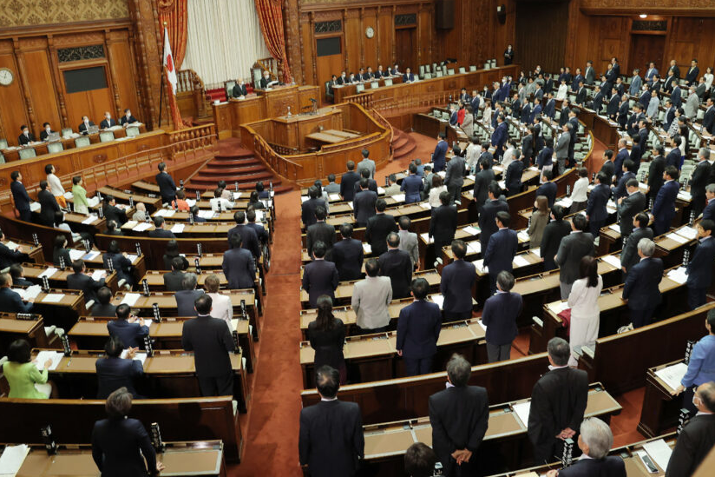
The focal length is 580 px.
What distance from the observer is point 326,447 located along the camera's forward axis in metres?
3.91

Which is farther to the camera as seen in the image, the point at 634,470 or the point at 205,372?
the point at 205,372

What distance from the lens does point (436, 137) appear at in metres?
19.1

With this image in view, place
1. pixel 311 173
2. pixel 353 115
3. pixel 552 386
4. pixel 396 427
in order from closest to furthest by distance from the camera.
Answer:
pixel 552 386, pixel 396 427, pixel 311 173, pixel 353 115

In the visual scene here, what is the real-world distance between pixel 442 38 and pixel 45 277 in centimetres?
1971

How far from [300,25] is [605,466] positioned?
60.4 feet

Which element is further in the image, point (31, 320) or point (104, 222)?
point (104, 222)

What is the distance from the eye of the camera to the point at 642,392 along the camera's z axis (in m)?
5.74

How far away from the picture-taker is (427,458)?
3.02 metres

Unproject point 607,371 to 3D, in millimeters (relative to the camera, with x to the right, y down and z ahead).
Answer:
(2307, 1221, 5397)

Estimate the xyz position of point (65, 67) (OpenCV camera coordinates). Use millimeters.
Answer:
(-7584, -4442, 14852)

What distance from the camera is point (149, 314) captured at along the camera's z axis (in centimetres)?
664

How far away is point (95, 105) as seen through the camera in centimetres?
1557

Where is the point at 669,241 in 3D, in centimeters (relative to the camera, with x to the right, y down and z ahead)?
(387, 3, 723)

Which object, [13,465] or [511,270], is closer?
[13,465]

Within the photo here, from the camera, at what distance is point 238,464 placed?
524 cm

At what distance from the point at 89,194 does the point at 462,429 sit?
11606 mm

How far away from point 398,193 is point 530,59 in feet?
48.7

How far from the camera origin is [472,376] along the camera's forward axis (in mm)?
4786

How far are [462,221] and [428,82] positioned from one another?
39.7 feet

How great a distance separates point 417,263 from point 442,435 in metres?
4.10

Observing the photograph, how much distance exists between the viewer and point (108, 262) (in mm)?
7616

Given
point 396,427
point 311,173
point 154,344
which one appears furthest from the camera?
point 311,173
